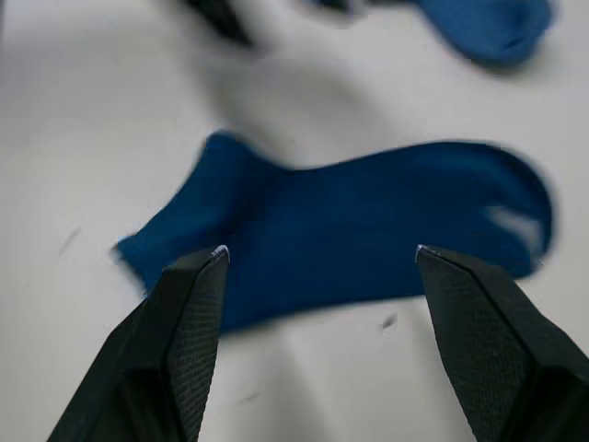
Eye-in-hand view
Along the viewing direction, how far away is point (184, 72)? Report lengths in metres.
It's roughly 0.244m from the lens.

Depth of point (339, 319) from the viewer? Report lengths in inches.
About 5.8in.

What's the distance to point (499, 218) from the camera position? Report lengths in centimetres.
About 17.2cm from the camera.

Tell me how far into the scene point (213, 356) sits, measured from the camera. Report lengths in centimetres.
It's roughly 8.7cm from the lens.

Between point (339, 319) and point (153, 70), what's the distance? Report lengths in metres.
It's about 0.211m.

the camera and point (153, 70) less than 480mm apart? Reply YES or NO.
YES

